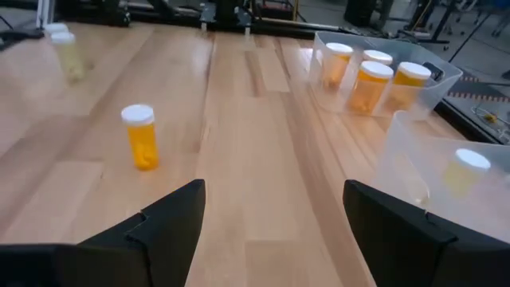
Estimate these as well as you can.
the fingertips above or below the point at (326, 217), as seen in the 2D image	above
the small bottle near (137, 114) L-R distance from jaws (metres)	0.111 to the left
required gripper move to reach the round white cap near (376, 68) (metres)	0.159 to the right, 0.028 up, 0.277 forward
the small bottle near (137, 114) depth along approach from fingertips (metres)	0.121
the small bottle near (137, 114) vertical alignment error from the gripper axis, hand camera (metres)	0.002 up
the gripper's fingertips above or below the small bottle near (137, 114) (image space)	below
